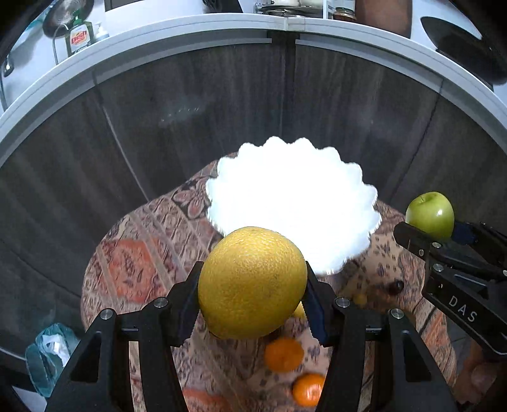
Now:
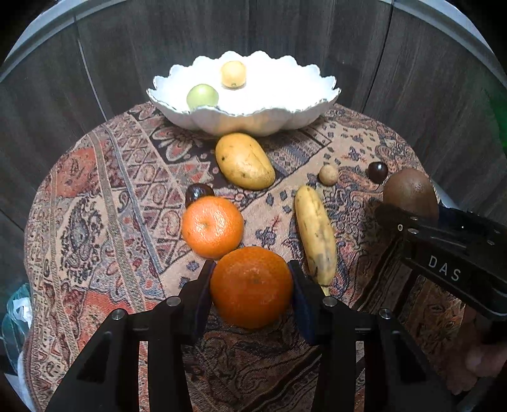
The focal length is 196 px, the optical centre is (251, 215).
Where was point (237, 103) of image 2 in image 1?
[286, 210]
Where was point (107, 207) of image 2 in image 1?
hidden
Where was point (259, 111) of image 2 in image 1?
[320, 273]
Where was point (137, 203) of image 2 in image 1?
hidden
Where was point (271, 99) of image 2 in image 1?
[315, 203]
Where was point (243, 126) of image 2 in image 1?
hidden
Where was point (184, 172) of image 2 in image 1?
hidden
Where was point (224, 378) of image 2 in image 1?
out of view
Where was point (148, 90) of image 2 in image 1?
[208, 215]
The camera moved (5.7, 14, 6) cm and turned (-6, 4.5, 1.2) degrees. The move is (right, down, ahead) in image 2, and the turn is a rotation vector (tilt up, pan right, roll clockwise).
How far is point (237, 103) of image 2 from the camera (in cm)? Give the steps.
Match in image 1: (286, 210)
Lens distortion: too large to triangulate
Depth by eye ≈ 28.7 cm
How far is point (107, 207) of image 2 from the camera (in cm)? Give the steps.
Match in image 1: hidden, so can't triangulate
Depth by eye ≈ 17.8 cm
